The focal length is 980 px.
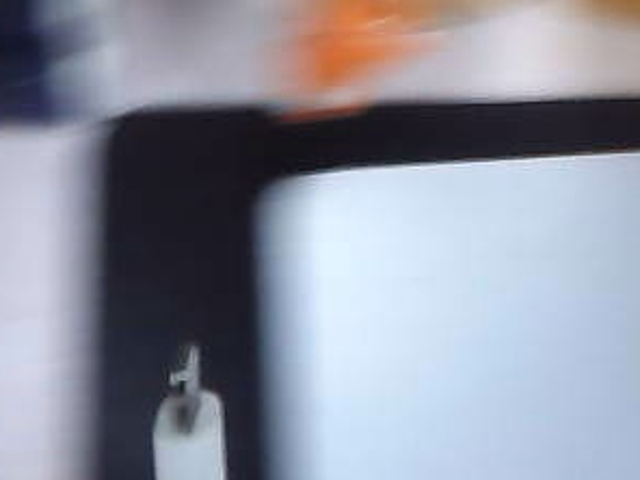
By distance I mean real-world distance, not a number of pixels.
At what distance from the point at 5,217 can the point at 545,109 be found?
0.157m

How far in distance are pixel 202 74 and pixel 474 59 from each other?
8.1 centimetres

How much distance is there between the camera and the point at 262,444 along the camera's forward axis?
0.266 m

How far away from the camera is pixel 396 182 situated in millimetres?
262

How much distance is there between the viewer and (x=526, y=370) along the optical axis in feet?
0.868

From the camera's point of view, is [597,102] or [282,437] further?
[597,102]

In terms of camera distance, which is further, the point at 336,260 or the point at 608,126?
the point at 608,126

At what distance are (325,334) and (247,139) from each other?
6.0 centimetres

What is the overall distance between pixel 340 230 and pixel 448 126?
0.051 meters

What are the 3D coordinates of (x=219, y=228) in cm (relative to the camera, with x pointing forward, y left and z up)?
(27.2, 2.8, 0.3)

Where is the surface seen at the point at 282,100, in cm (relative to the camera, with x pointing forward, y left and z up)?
(28.0, 1.1, 4.0)

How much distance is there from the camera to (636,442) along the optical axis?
0.878 feet

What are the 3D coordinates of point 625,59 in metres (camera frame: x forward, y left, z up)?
(0.301, -0.094, 0.055)

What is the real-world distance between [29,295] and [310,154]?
0.086m

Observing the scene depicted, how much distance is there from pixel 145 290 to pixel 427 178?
8.2 centimetres

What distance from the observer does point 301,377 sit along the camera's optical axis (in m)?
0.255

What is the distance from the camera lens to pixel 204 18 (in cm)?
27.7

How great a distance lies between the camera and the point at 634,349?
0.886 ft

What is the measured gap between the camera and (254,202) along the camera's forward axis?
0.900ft

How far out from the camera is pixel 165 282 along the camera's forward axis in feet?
0.882
